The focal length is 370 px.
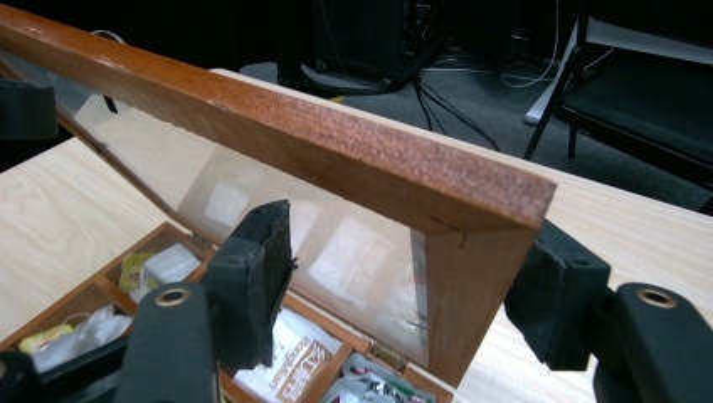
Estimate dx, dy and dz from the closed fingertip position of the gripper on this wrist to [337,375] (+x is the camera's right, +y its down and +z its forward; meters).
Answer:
(-0.020, 0.098, 0.106)

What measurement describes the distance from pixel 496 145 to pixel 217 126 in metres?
1.514

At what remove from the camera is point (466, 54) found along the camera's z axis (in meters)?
2.070

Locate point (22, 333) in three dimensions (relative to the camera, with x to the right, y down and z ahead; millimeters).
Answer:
(-220, 88, 240)

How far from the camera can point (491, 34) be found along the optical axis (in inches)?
61.97

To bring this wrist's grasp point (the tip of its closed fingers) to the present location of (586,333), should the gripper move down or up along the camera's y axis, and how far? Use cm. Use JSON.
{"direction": "down", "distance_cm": 1.9}

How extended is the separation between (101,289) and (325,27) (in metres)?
1.655

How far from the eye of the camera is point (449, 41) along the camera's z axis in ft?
6.787

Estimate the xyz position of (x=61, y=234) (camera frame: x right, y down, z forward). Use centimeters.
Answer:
(-30.3, 3.4, 37.2)

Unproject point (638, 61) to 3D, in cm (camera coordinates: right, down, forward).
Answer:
(82.1, -40.8, 105.5)

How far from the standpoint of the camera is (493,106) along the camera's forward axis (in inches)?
65.64

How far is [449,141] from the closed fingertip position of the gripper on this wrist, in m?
0.381

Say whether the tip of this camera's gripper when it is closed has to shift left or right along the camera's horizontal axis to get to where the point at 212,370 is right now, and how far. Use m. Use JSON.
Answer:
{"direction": "left", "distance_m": 0.028}

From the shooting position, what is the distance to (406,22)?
5.436 ft

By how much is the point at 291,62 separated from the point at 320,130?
173.8cm

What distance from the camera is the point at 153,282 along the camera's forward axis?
272mm

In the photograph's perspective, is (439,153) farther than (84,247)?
No

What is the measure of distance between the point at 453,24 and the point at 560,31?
1.643 feet

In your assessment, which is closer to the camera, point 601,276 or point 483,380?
point 601,276

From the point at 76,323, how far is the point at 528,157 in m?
1.139

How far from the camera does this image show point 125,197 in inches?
16.18

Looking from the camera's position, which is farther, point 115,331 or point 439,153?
point 115,331

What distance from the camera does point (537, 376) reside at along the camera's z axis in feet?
0.860

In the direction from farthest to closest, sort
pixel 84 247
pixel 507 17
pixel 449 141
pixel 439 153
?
1. pixel 507 17
2. pixel 449 141
3. pixel 84 247
4. pixel 439 153

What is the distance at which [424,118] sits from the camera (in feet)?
5.285

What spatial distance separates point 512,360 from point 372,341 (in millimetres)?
118

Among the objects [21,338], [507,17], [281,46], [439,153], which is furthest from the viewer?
[281,46]
